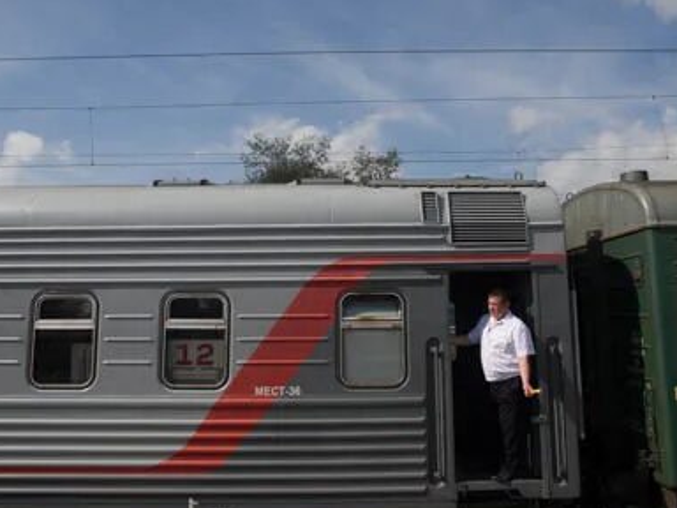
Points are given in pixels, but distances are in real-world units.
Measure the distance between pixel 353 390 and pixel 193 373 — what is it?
1.29m

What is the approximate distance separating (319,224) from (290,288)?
588 millimetres

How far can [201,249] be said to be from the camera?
6155mm

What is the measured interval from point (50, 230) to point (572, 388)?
443 cm

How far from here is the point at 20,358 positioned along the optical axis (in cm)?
607

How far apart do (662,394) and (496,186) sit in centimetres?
217

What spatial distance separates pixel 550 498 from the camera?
596 centimetres

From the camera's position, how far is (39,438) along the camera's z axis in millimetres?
5974

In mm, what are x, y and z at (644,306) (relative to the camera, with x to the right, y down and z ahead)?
(2546, 432, 6175)

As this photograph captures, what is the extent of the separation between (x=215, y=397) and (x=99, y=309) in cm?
119

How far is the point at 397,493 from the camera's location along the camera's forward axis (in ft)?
19.4

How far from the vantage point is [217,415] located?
593 cm

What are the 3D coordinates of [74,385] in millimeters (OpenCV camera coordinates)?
(-2102, 1047, 6054)

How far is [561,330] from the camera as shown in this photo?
6046 mm

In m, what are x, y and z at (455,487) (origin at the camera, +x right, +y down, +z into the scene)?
(0.93, 1.85, 5.95)

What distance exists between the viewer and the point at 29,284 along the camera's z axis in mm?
6142

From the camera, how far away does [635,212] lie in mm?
6278

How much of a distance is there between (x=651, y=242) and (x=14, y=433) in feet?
17.4
